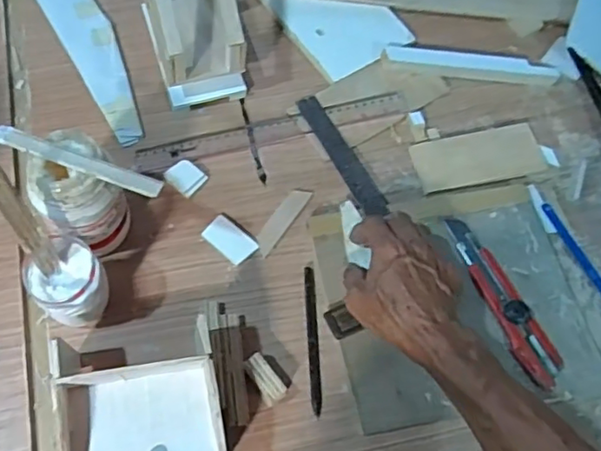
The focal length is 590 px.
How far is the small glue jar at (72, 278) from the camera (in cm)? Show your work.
Opposite edges: (70, 238), (71, 327)
True span parallel to the image plane ≈ 8.0 cm
Span in pixels = √((71 - 70)² + (327 - 238)²) = 89 px
Distance from the camera = focal length × true span / span in pixels = 590 × 8.0 / 89 = 53.0 cm
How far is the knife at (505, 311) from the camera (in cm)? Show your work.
Opposite edges: (446, 218), (555, 386)
True span parallel to the image plane ≈ 19.1 cm
Span in pixels = √((555 - 446)² + (386 - 218)²) = 200 px
Distance from the camera = focal length × true span / span in pixels = 590 × 19.1 / 200 = 56.3 cm
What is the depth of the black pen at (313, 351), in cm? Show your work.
Opposite edges: (308, 265), (317, 417)
True span parallel to the image plane ≈ 14.3 cm
Span in pixels = √((317 - 308)² + (417 - 265)²) = 152 px
Distance from the camera = focal length × true span / span in pixels = 590 × 14.3 / 152 = 55.5 cm
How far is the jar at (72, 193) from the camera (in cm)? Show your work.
Opposite edges: (46, 135), (106, 255)
True span parallel to the image plane ≈ 12.4 cm
Span in pixels = √((106 - 46)² + (255 - 135)²) = 134 px
Distance from the camera = focal length × true span / span in pixels = 590 × 12.4 / 134 = 54.6 cm
